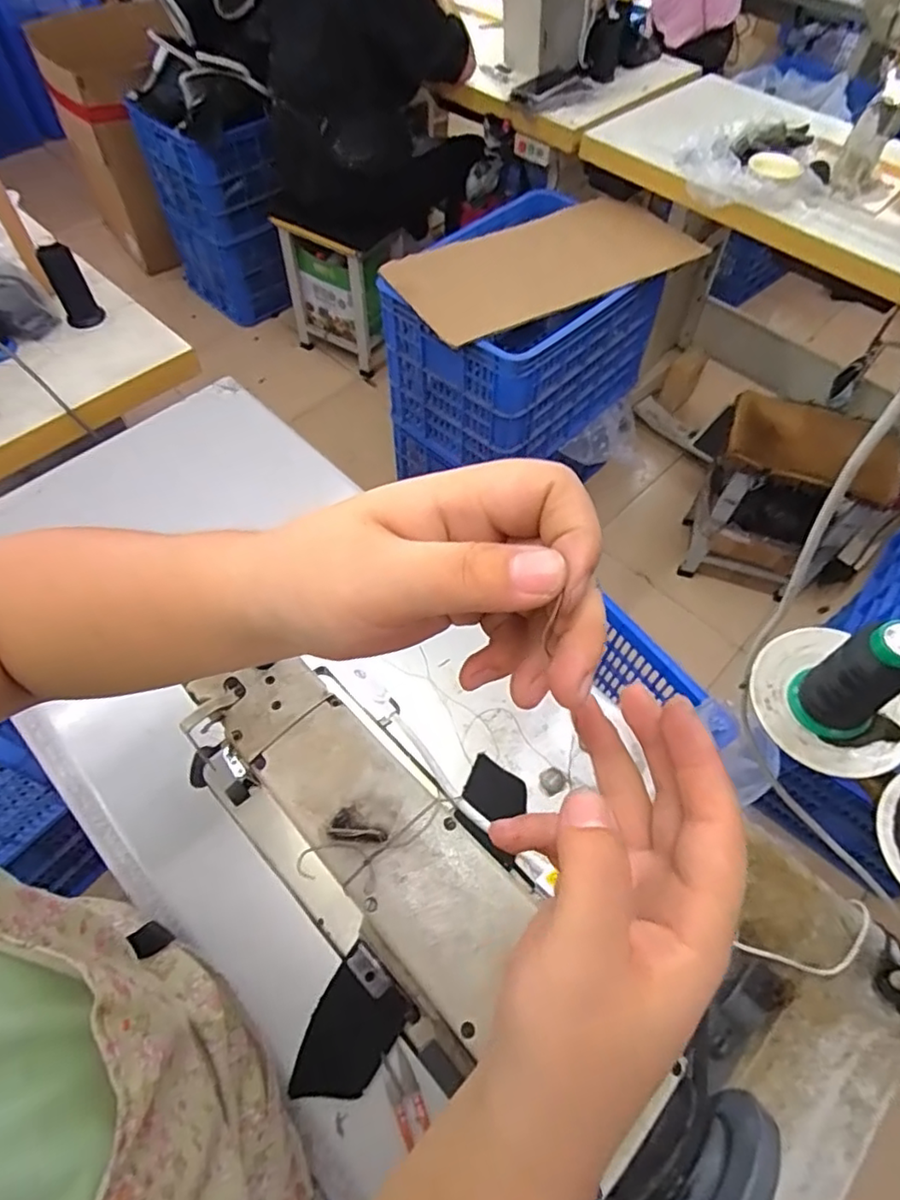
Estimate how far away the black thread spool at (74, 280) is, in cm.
95.7
